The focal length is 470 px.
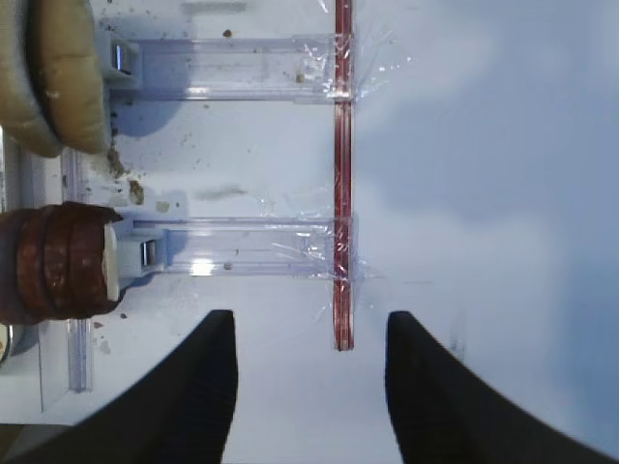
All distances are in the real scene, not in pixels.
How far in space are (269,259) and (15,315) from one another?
13.5cm

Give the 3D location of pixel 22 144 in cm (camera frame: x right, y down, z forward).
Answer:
(-13.6, -3.4, 22.4)

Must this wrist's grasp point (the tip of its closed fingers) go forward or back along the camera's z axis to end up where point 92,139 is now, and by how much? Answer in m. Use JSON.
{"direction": "forward", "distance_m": 0.107}

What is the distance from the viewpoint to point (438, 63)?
0.281 m

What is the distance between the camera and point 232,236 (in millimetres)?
293

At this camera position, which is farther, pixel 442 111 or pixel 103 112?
pixel 442 111

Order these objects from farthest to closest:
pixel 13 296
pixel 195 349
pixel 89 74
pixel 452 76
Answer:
pixel 452 76
pixel 13 296
pixel 89 74
pixel 195 349

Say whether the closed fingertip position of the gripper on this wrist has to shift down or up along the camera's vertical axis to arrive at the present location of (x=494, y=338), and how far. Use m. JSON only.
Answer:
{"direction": "down", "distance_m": 0.042}

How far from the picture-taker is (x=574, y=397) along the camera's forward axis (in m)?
0.292

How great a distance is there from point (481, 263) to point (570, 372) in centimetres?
8.7

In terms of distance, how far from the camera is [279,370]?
0.315ft

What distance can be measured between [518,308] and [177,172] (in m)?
0.225

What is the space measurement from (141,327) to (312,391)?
11.5cm

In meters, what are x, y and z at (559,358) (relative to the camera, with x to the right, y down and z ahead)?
(0.151, 0.086, 0.291)

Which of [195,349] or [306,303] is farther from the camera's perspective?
[306,303]

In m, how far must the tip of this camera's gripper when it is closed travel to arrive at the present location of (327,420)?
0.204

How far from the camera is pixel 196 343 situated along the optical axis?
0.101m

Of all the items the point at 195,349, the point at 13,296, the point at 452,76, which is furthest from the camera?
the point at 452,76

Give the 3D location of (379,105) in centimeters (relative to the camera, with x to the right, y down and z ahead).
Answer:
(4.0, -6.7, 28.4)

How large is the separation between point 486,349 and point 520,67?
170 mm

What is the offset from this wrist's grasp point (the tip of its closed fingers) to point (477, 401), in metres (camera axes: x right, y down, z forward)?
(0.027, -0.003, -0.041)

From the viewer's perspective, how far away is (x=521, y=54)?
0.913 ft

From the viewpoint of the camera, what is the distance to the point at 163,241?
288 millimetres

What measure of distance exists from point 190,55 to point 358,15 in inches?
4.05

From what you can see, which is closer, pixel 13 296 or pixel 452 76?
pixel 13 296

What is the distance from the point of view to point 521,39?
0.278 metres

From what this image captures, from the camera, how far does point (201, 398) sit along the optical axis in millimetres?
86
